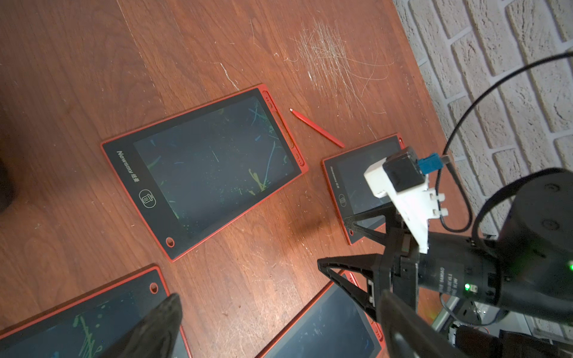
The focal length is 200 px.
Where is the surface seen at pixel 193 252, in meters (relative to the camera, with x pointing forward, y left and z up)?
(0.238, 0.106, -0.076)

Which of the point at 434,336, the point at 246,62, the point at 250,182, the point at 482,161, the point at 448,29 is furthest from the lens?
the point at 482,161

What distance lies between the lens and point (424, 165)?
18.6cm

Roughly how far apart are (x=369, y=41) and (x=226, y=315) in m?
0.53

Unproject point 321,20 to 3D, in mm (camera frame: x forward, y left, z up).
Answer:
(376, -74, 287)

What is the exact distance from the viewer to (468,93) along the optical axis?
47.4 cm

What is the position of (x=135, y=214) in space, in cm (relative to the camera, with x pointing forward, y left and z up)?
(22.1, 16.2, -3.2)

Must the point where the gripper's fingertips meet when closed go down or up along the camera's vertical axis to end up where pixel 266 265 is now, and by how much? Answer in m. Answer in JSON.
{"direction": "down", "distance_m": 0.053}

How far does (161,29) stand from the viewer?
25.6cm

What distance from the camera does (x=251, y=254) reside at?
0.27 meters

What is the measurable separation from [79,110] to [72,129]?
0.067 feet

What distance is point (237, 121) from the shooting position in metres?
0.28

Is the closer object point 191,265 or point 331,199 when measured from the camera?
point 191,265

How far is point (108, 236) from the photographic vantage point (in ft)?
0.69

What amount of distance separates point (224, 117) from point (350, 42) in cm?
30.9

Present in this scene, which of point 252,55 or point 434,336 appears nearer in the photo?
point 434,336

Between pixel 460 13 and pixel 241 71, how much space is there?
511 millimetres

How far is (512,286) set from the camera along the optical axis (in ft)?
0.57

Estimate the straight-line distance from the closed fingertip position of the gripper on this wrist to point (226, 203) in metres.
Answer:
0.18

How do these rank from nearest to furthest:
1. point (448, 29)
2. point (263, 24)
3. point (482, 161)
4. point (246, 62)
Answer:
point (246, 62), point (263, 24), point (448, 29), point (482, 161)

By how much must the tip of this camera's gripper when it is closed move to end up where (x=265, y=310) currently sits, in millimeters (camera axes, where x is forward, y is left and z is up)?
(168, 23, -104)

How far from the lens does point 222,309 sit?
9.54 inches

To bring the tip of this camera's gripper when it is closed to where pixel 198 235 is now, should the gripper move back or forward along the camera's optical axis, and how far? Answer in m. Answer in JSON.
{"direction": "forward", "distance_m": 0.147}

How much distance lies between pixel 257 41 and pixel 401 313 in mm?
357

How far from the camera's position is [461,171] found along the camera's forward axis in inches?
21.17

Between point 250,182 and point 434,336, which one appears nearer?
point 434,336

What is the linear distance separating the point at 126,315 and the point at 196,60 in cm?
29.3
